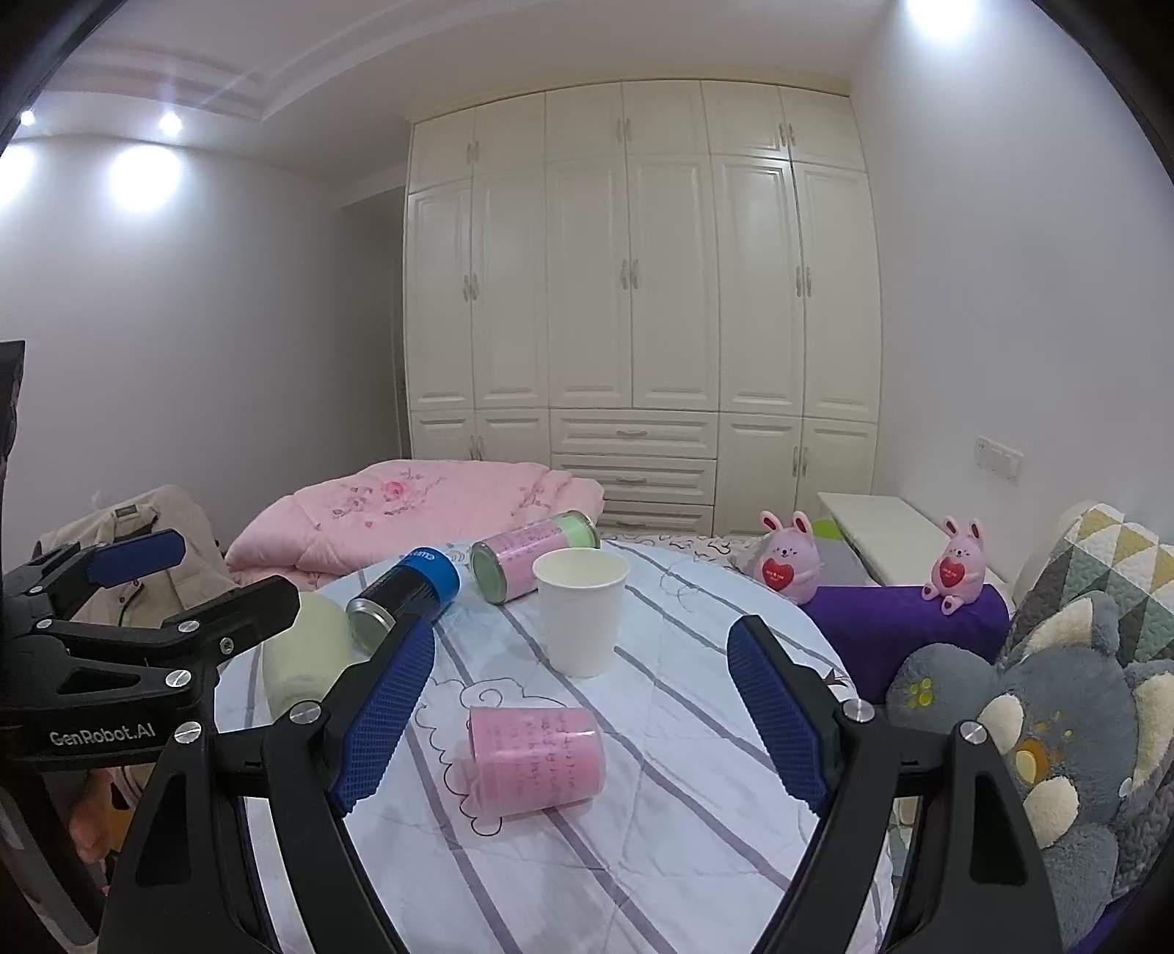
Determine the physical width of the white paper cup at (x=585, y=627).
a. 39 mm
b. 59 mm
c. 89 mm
b
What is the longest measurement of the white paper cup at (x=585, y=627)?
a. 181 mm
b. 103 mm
b
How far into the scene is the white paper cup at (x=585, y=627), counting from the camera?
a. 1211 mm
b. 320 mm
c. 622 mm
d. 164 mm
b
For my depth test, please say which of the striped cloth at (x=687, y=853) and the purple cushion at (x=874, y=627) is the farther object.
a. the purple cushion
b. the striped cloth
a
